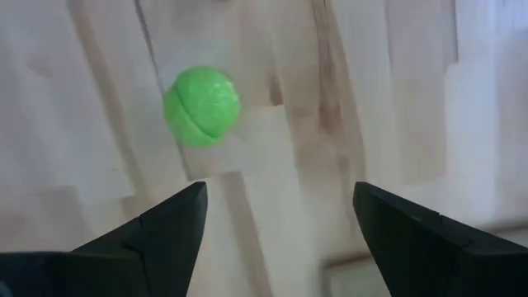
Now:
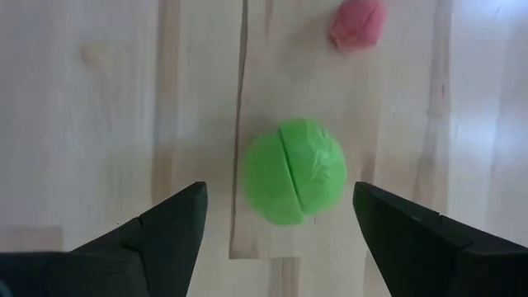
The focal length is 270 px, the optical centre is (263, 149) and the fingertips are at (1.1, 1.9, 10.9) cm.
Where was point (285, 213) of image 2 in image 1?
[198, 140]
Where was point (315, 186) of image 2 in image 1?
[212, 116]
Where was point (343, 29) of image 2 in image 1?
out of view
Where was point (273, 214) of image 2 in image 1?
[192, 142]
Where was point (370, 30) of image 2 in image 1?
out of view
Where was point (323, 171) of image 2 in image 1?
[212, 104]
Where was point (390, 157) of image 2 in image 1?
[292, 76]
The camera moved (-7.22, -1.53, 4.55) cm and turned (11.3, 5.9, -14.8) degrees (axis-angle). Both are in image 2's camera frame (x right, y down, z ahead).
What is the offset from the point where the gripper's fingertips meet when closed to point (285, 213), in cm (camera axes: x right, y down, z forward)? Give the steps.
In image 1: (198, 140)
Lens distortion: small
Without the rotation = (198, 140) rotated by (-11.3, -5.9, 14.8) degrees = (165, 173)
Shift in x = 165 - 285 = -120 px
Pixels from centre = 165 - 263 = -98 px
Depth = (focal length × move right - pixels from centre × move ahead) / shift = (270 × (-7.22) - (-98) × 4.55) / (-120) = (-1949.4 - (-445.9)) / (-120) = -1503.5 / (-120) = 12.5 cm
Right of the camera = (x - centre x) × depth / focal length = (285 - 263) × 12.5 / 270 = 1.0 cm
Down from the camera = (y - centre y) × depth / focal length = (213 - 149) × 12.5 / 270 = 3.0 cm
From the fingertips = (right, down, depth) - fingertips = (1.0, 3.0, 12.5) - (1.1, 1.9, 10.9) = (-0.1, 1.1, 1.6) cm
Between the fingers? maybe
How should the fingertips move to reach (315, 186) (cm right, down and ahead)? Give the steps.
In image 1: (212, 116)
Lens distortion: small
Without the rotation = (212, 116) rotated by (-11.3, -5.9, 14.8) degrees = (187, 153)
Shift in x = 187 - 315 = -128 px
Pixels from centre = 187 - 263 = -76 px
Depth = (focal length × move right - pixels from centre × move ahead) / shift = (270 × (-7.22) - (-76) × 4.55) / (-128) = (-1949.4 - (-345.8)) / (-128) = -1603.6 / (-128) = 12.5 cm
Right of the camera = (x - centre x) × depth / focal length = (315 - 263) × 12.5 / 270 = 2.4 cm
Down from the camera = (y - centre y) × depth / focal length = (186 - 149) × 12.5 / 270 = 1.7 cm
From the fingertips = (right, down, depth) - fingertips = (2.4, 1.7, 12.5) - (1.1, 1.9, 10.9) = (1.3, -0.2, 1.6) cm
Between the fingers? no
